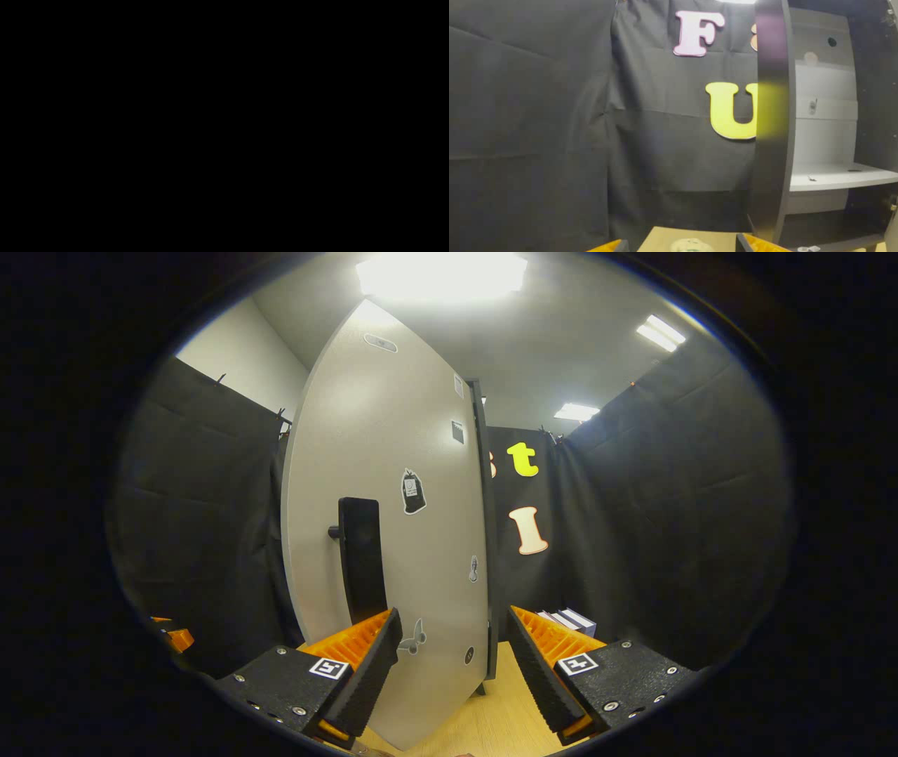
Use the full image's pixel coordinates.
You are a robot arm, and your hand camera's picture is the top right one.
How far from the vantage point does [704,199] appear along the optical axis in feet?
3.828

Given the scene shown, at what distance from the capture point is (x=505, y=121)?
661 millimetres

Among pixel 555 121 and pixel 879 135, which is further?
pixel 555 121

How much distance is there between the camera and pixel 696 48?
1.321 metres

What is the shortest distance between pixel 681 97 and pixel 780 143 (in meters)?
0.762

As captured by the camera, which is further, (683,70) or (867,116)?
(683,70)

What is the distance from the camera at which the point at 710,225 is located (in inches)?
45.95

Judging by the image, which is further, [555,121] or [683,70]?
[683,70]

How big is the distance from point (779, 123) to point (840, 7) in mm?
572

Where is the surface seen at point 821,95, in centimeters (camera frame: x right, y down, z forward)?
(52.0, -11.9, 72.6)

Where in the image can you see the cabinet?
(795, 104)

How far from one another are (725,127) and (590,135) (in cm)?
66.9

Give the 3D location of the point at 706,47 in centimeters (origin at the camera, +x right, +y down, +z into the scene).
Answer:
(19.0, -51.4, 130.9)

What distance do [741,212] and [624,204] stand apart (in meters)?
0.618

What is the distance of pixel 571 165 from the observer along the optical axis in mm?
992

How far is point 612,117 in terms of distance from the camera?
1.202 meters

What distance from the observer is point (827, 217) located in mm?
682

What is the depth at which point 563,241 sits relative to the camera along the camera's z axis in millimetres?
878
